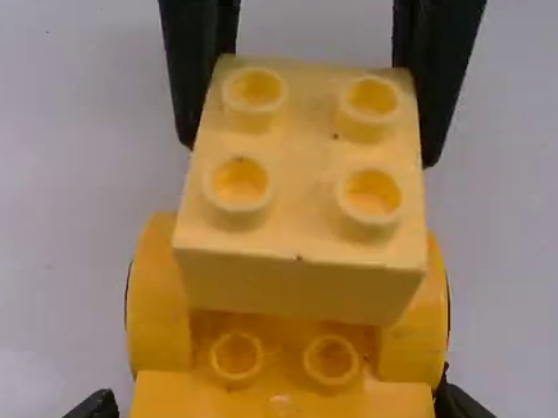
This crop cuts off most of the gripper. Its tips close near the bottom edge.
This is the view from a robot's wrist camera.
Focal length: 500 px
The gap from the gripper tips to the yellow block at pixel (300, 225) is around 1.9 in.
